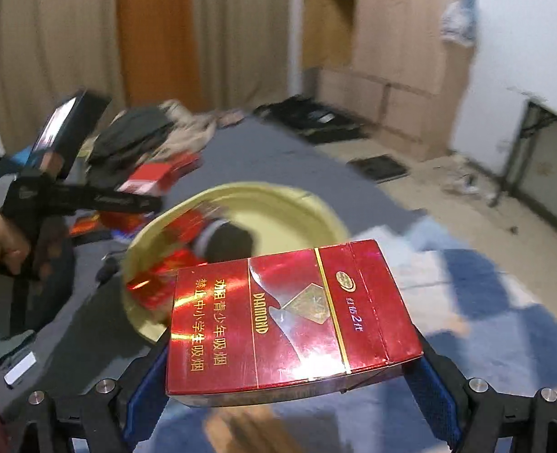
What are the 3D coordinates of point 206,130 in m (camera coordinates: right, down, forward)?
(-0.195, -0.262, 0.730)

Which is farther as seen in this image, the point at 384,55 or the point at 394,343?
the point at 384,55

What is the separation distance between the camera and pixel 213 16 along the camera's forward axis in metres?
1.523

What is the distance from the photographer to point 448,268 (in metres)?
0.375

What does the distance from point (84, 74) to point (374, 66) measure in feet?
6.311

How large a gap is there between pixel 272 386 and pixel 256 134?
2.496 feet

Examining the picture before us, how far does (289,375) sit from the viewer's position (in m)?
0.081

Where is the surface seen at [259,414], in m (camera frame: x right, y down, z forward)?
(-0.022, 0.193, 0.250)

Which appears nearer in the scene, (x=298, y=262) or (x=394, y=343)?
(x=394, y=343)

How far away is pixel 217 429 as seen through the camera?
0.237m

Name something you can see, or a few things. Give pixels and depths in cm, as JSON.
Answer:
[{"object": "red cigarette pack", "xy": [287, 324], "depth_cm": 9.4}, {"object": "blue checked blanket", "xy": [491, 348], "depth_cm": 26.3}]

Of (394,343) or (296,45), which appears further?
(296,45)

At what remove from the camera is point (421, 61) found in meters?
1.406

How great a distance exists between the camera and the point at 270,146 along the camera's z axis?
71.0 cm

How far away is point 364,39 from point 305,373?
7.241 feet

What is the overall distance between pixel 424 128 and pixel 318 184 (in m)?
1.467

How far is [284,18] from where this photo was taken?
70.45 inches

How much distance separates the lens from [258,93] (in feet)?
6.909
